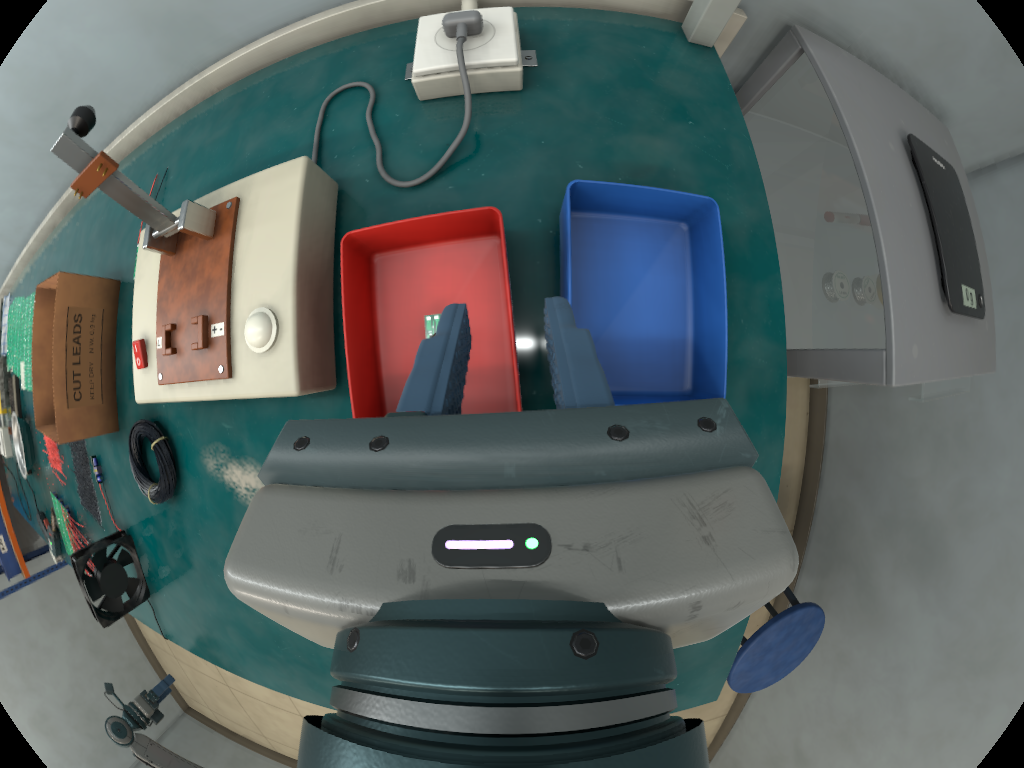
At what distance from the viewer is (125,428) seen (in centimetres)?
27.5

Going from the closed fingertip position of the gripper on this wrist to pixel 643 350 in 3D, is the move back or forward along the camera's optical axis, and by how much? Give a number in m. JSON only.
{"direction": "forward", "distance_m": 0.090}

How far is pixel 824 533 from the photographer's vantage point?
33.55 inches

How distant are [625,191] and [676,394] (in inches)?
5.85

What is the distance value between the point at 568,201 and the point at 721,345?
132 millimetres

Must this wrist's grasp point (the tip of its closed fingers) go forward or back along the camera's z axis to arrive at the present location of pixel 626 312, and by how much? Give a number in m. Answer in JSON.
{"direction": "forward", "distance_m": 0.088}

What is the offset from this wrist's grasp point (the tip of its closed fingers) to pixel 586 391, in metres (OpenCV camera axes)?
(0.023, 0.031, -0.060)

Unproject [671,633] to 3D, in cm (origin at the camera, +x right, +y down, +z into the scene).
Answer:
(2.9, 4.5, 5.1)

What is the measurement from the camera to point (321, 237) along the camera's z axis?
226 millimetres

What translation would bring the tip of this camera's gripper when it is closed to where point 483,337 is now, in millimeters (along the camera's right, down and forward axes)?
(-18, -4, 92)

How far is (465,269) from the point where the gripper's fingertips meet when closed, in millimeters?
108

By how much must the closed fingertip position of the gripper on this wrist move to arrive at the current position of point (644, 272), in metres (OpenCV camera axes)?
(0.100, -0.053, 0.085)

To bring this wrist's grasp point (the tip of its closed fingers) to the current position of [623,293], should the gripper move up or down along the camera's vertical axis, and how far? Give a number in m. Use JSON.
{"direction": "up", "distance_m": 0.036}

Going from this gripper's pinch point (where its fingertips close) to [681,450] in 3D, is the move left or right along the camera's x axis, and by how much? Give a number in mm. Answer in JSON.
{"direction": "right", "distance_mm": 36}

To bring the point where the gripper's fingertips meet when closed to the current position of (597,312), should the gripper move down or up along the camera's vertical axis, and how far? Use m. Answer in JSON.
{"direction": "up", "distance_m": 0.022}

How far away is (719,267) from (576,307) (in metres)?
0.104

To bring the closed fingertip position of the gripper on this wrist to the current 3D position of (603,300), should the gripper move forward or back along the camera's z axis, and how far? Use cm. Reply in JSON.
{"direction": "forward", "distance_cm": 8.8}

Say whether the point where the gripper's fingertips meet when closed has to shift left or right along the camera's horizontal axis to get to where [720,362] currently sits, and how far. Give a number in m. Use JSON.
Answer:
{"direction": "right", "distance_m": 0.137}

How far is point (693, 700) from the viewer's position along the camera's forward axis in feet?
0.917

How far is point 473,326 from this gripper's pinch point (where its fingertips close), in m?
0.096
